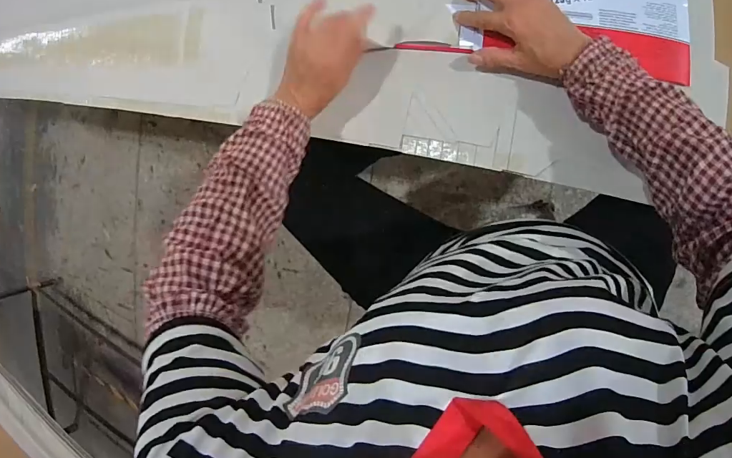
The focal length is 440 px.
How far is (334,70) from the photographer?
17.32 inches

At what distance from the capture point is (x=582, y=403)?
187 mm

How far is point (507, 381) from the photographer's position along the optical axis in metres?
0.215

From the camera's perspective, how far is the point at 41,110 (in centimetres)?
194.6

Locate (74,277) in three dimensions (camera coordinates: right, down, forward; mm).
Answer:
(-1575, 295, 2029)

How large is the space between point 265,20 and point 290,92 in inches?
6.64

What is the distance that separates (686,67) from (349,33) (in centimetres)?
37.9

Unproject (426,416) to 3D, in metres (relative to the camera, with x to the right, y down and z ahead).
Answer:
(0.034, 0.095, 0.210)

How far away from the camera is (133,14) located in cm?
63.4

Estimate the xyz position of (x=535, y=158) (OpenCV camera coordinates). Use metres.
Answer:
(0.184, -0.071, 0.444)

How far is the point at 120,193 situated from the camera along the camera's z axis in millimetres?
1762

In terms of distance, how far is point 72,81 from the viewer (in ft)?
2.376

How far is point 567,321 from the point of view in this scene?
0.226 metres

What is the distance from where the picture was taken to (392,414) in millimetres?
215

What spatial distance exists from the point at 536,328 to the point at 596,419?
0.222 ft
